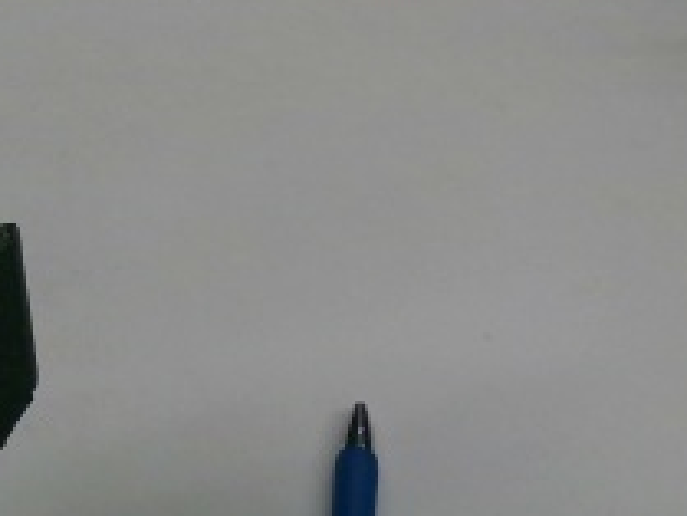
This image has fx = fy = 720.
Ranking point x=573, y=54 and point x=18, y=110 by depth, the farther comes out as point x=573, y=54.
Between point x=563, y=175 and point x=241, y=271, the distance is 151 millimeters.
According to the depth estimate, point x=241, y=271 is 237 millimeters from the camera.
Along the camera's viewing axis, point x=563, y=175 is 306 millimeters out.
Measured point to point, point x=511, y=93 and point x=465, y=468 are 205 millimeters apart.
